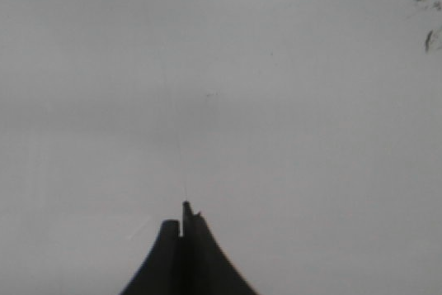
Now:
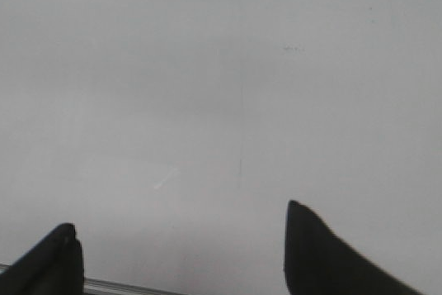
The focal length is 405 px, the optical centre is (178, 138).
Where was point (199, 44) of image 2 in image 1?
[132, 98]
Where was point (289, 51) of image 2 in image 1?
[211, 95]
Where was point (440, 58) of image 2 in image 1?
[340, 86]
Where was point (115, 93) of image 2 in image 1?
[61, 152]
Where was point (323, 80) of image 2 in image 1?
[246, 116]
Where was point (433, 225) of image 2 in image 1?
[370, 234]
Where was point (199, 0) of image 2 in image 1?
[126, 60]
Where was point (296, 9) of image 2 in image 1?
[210, 59]
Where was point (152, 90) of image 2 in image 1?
[96, 144]
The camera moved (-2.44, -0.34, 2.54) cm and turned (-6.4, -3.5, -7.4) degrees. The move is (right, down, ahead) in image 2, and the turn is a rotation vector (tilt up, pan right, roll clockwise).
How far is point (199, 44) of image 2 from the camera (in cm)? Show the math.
In image 1: (132, 98)
Lens distortion: small
Corrected for the turn = (132, 98) rotated by (6.4, 3.5, 7.4) degrees = (165, 48)
Disparity in x = 165 − 199 = -34 px
Pixels from centre = 165 − 178 = -13 px
Depth = (focal length × move right − pixels from centre × move ahead) / disparity = (405 × (-2.44) − (-13) × 2.54) / (-34) = (-988.2 − (-33.02)) / (-34) = -955.18 / (-34) = 28.1 cm
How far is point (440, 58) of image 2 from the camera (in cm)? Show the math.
In image 1: (340, 86)
Lens distortion: small
Corrected for the turn = (340, 86) rotated by (6.4, 3.5, 7.4) degrees = (381, 61)
Disparity in x = 381 − 440 = -59 px
Pixels from centre = 381 − 178 = 203 px
Depth = (focal length × move right − pixels from centre × move ahead) / disparity = (405 × (-2.44) − 203 × 2.54) / (-59) = (-988.2 − 515.62) / (-59) = -1503.82 / (-59) = 25.5 cm
